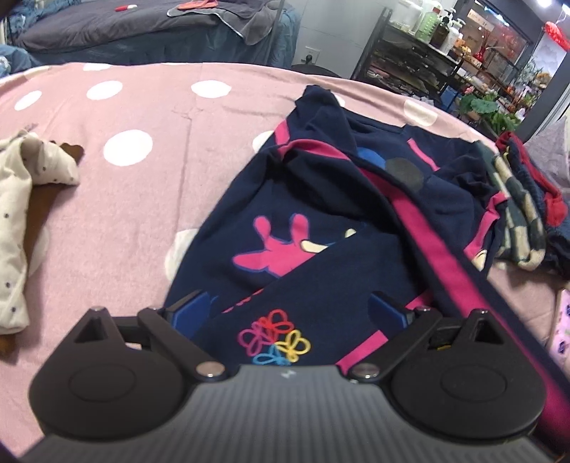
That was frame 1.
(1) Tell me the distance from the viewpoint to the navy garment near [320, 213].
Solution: 276 millimetres
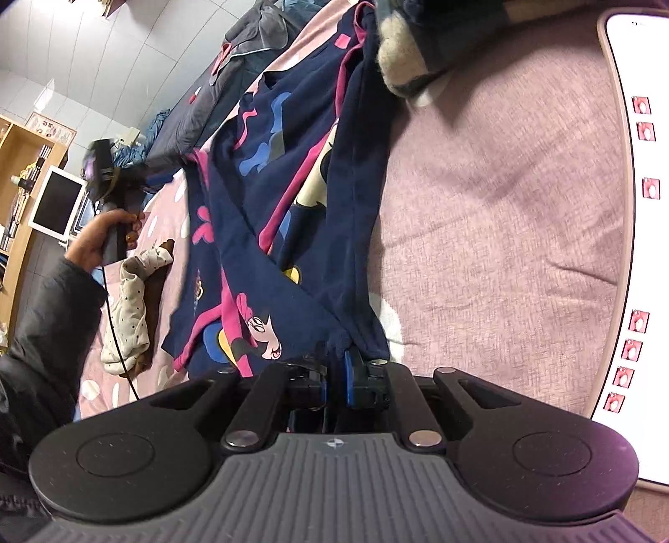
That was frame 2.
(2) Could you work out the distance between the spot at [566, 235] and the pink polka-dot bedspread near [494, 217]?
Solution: 38 millimetres
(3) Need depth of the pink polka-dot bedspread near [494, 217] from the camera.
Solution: 136 millimetres
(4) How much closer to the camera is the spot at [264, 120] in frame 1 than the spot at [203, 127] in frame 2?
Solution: 756 millimetres
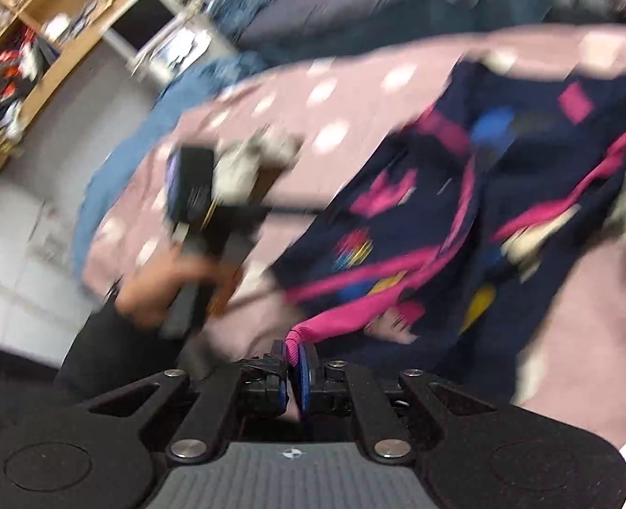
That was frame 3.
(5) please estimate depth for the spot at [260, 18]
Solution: 1686 millimetres
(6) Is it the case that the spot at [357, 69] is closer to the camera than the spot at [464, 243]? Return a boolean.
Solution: false
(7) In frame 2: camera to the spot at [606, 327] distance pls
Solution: 89 millimetres
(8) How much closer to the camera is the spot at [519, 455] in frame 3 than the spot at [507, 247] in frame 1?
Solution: 214 millimetres
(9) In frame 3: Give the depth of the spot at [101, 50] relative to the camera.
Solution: 1476 millimetres
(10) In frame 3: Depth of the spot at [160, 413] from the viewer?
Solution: 66 millimetres
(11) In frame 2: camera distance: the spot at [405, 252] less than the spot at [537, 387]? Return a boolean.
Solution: false
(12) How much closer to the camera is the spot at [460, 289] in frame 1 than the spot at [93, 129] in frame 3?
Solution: 1420 millimetres
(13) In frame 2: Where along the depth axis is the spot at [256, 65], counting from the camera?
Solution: 815 millimetres
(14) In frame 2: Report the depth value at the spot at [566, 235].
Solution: 107 millimetres
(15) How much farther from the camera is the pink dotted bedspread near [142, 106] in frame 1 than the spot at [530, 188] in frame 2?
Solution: 213 millimetres
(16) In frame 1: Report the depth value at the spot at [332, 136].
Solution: 353 millimetres
